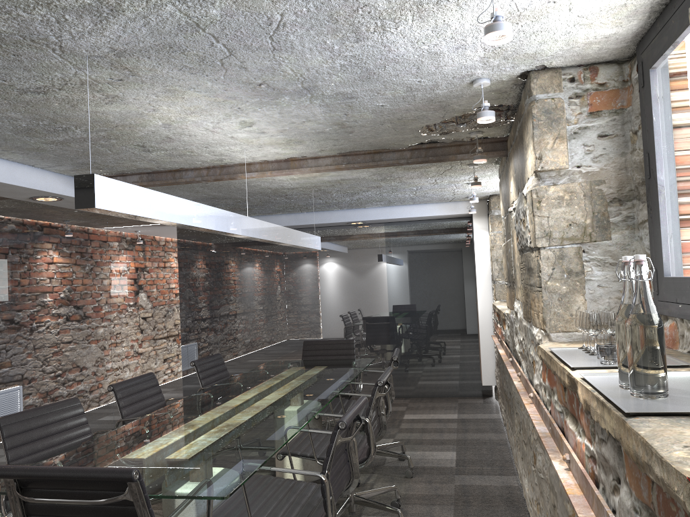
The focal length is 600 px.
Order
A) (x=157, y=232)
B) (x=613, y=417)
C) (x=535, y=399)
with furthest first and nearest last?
(x=157, y=232) > (x=535, y=399) > (x=613, y=417)

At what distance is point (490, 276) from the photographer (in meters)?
6.28

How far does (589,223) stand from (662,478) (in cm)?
158

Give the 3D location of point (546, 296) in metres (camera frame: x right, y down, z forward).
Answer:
(0.79, 0.15, 2.34)

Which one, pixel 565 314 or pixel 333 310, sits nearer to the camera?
pixel 565 314

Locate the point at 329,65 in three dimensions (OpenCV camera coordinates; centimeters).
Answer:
(-6, -71, 221)

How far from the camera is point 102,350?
5764 millimetres

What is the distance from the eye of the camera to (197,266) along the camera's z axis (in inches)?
290

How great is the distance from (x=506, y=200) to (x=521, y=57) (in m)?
1.66

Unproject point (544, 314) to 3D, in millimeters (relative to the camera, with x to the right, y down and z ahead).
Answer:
(781, 221, 2343)

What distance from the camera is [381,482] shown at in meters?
3.99

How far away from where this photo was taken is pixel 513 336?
3.70 meters

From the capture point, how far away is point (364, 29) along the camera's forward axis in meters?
1.91

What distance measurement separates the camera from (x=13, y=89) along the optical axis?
2.30 metres

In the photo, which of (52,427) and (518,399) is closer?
(52,427)

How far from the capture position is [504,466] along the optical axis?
4.20 meters

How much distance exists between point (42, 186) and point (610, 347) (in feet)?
11.3

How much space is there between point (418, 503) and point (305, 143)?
2235 millimetres

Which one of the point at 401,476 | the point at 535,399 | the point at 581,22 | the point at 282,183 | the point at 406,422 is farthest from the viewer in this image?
the point at 406,422

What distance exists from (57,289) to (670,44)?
4.93 m

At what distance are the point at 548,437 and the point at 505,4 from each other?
1399mm

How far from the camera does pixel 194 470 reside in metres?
2.11

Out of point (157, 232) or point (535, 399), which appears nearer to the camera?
point (535, 399)
